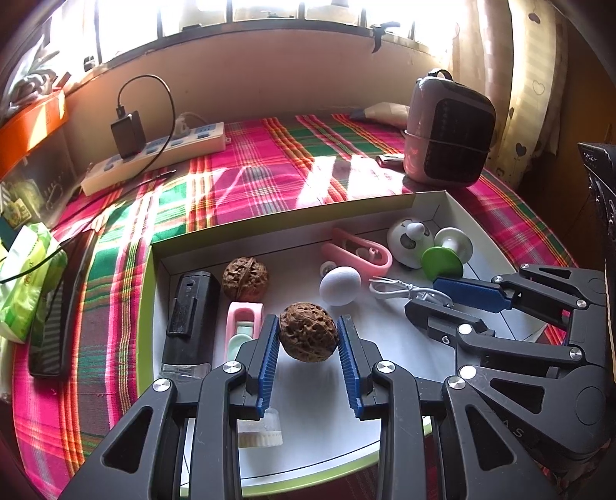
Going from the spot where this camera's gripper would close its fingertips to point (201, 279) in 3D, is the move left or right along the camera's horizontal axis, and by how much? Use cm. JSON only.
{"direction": "left", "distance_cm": 6.4}

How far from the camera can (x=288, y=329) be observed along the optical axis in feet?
0.342

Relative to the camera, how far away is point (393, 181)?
250mm

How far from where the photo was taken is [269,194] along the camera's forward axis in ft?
0.730

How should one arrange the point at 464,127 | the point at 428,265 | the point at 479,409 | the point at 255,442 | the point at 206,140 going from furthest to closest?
1. the point at 206,140
2. the point at 464,127
3. the point at 428,265
4. the point at 255,442
5. the point at 479,409

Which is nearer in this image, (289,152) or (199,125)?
(289,152)

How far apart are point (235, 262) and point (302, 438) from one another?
4.22 inches

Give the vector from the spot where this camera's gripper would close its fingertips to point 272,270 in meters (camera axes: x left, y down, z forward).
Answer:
(0.024, -0.028, 0.031)

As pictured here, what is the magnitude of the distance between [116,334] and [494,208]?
0.424 m

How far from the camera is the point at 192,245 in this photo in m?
0.141

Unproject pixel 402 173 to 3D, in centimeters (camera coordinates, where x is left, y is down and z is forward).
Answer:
(-11.6, -10.8, 26.2)

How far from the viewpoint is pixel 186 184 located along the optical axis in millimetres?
235

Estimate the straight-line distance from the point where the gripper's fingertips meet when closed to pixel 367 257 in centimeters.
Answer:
6.2

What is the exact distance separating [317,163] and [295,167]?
0.091 ft

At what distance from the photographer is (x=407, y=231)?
16.2 centimetres

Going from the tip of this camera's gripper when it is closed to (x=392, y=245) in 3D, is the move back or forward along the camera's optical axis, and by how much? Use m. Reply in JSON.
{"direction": "forward", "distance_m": 0.032}

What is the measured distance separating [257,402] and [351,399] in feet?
0.110

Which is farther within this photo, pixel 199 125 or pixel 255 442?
pixel 199 125

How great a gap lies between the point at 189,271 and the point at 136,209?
0.139m

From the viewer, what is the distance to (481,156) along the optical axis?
20.6 cm

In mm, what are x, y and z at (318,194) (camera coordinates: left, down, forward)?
(-10, -65, 223)

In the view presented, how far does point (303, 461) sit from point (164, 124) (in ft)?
1.763

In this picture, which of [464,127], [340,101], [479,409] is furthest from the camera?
[340,101]

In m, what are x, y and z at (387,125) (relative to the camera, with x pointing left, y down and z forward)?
(-0.156, -0.266, 0.391)

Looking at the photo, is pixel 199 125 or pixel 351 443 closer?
pixel 351 443

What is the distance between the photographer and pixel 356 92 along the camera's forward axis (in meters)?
0.424

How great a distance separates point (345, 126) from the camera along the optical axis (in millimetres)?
375
